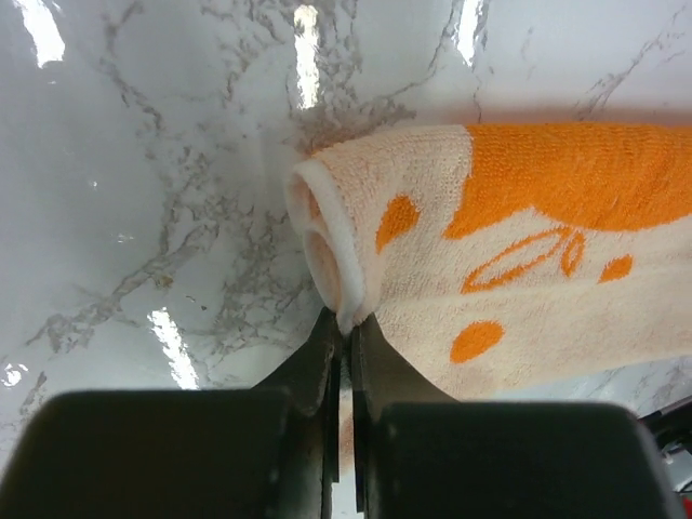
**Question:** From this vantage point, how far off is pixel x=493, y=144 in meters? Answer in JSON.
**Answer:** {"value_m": 0.115}

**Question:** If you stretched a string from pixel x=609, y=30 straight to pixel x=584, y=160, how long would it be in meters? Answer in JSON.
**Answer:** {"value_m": 0.038}

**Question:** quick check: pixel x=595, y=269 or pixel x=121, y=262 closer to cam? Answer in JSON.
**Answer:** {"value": "pixel x=121, y=262"}

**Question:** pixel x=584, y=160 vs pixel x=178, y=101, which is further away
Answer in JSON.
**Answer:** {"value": "pixel x=584, y=160"}

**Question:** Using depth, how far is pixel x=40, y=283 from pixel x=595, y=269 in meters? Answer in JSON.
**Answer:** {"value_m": 0.184}

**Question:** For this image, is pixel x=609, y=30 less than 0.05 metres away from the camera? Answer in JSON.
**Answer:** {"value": false}

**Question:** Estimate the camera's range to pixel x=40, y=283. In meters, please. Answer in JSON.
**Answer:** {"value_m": 0.105}

